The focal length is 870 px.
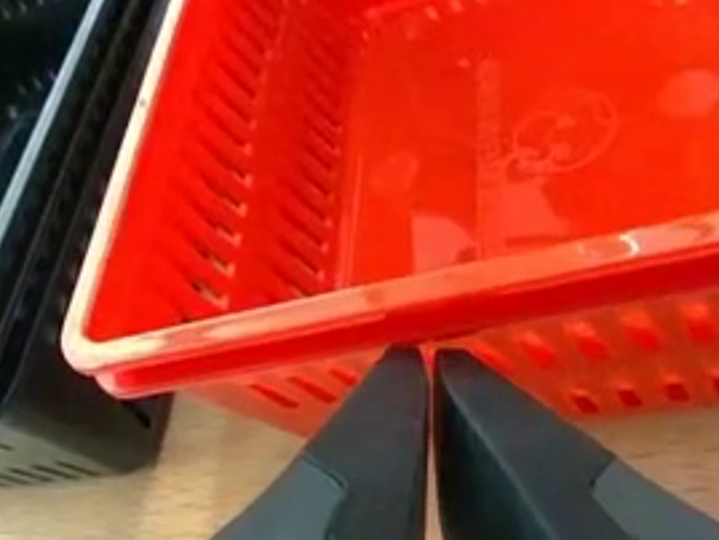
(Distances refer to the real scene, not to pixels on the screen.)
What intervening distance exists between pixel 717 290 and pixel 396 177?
4.29 inches

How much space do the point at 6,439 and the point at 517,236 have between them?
104 mm

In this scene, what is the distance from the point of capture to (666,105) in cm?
17.5

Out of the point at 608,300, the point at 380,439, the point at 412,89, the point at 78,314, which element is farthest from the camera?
the point at 412,89

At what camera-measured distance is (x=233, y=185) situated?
0.168 m

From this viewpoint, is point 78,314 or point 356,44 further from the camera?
point 356,44

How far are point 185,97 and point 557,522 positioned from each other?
0.391ft

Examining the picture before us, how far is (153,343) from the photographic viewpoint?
0.121 metres

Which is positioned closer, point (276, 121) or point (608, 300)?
point (608, 300)

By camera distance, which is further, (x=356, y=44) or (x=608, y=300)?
(x=356, y=44)

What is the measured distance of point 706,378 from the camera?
133 millimetres

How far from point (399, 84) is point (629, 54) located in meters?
0.057

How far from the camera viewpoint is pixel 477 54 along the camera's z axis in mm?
210

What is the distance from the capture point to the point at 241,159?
0.568ft

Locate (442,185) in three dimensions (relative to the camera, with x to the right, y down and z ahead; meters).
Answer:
(0.018, -0.019, 0.192)

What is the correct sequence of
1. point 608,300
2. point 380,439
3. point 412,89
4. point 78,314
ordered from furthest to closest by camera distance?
point 412,89 → point 78,314 → point 608,300 → point 380,439

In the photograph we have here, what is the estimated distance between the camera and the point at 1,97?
276 millimetres

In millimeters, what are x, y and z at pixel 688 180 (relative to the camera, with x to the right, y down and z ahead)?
(62, -17, 163)

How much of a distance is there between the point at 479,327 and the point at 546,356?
20 mm

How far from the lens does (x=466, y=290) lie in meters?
0.103

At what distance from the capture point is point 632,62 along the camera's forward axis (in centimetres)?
18.6

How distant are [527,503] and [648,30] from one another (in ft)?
0.488

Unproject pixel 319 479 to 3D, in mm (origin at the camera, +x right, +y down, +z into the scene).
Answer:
(-3, 17, 71)
